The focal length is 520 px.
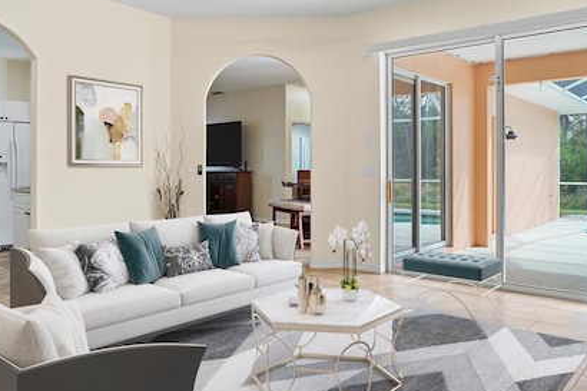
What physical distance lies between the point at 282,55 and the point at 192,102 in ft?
3.93

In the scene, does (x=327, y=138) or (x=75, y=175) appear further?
(x=327, y=138)

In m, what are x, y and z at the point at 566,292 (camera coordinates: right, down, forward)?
(2.50, 0.89, 4.83)

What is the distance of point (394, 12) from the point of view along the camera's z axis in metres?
5.61

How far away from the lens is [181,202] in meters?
6.06

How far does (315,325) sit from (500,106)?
3452 mm

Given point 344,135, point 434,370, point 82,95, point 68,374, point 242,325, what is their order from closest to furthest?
point 68,374 < point 434,370 < point 242,325 < point 82,95 < point 344,135

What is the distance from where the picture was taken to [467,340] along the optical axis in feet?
11.9

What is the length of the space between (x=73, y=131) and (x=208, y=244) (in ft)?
6.95

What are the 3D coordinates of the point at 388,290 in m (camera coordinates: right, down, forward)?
(0.93, 0.92, 5.13)

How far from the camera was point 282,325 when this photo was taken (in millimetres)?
2618

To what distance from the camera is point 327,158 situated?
614 centimetres

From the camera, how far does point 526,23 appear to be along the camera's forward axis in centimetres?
475

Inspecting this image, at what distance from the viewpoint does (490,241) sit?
705 cm

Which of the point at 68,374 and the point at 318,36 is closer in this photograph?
the point at 68,374

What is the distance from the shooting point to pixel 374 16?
19.0 ft

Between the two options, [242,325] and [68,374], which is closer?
[68,374]

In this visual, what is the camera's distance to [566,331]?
3855 millimetres

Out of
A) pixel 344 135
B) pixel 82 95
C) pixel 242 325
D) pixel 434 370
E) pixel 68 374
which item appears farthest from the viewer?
pixel 344 135

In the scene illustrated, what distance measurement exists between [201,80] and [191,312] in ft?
10.8

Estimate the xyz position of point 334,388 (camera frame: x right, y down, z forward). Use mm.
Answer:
(217, 1034, 2816)

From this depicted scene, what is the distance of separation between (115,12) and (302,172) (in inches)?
184

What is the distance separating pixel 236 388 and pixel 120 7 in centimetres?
435
